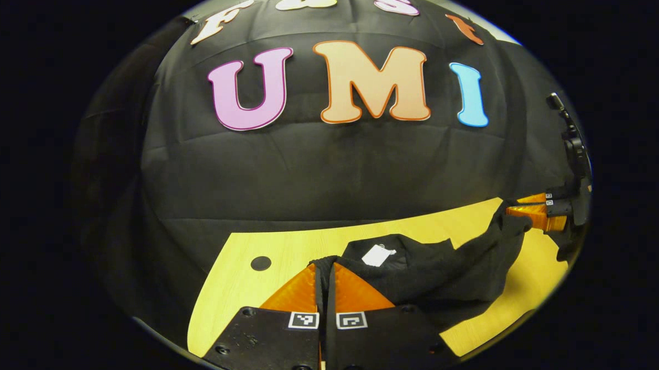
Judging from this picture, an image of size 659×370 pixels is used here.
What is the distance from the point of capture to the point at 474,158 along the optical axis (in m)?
0.46

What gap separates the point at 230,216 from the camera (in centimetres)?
51.5

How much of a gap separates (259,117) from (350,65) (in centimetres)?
29.6

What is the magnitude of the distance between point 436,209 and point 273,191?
0.55m

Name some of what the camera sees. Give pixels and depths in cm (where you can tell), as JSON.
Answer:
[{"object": "white tag", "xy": [377, 255], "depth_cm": 34.3}, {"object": "wooden counter", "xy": [240, 289], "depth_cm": 25.2}, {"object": "black garment", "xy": [427, 277]}]

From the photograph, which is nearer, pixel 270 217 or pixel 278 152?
pixel 278 152

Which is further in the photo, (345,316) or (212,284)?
(212,284)

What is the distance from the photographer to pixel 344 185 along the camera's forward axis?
50.1cm

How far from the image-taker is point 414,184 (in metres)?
0.50

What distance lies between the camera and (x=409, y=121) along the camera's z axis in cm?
43.1

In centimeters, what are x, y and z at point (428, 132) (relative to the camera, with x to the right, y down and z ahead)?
(29.3, -18.0, 44.1)

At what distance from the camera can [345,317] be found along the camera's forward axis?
2.40 inches

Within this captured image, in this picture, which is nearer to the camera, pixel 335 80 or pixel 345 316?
pixel 345 316

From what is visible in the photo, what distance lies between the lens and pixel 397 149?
0.46m

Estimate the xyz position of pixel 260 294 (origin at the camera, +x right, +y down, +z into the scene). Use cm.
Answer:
(-12.9, 23.1, 24.7)

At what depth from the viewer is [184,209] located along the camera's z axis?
1.595ft

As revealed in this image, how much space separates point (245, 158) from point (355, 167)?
12.47 inches

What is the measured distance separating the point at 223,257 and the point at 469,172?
2.673 ft
